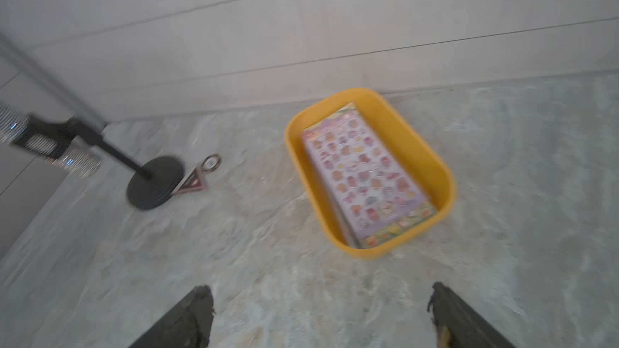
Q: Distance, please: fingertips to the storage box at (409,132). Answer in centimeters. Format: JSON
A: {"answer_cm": 28.5}
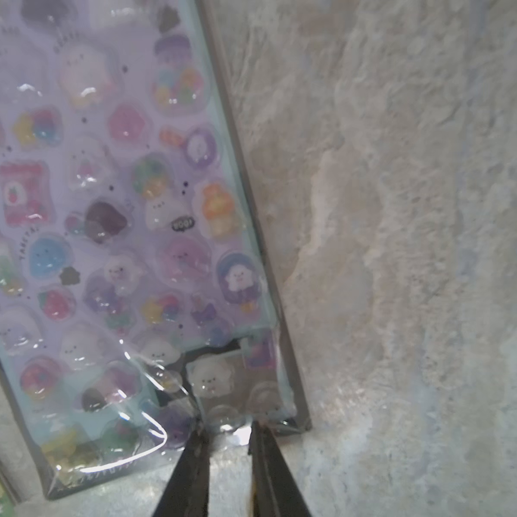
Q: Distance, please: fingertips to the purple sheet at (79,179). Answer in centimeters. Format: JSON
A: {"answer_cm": 8.9}
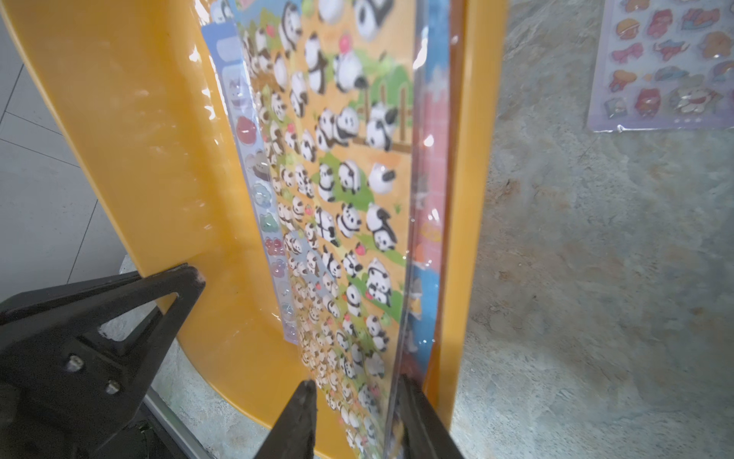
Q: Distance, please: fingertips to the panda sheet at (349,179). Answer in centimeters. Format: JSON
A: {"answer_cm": 7.0}
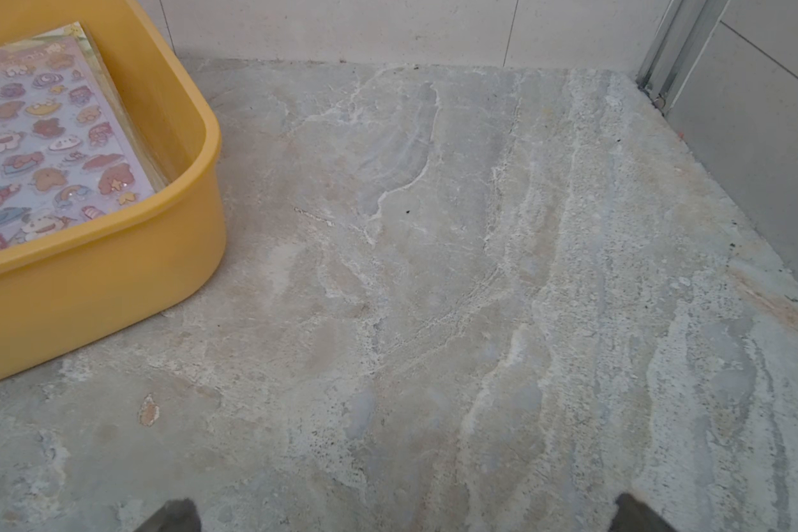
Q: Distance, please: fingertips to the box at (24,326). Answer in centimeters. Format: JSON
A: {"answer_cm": 16.7}
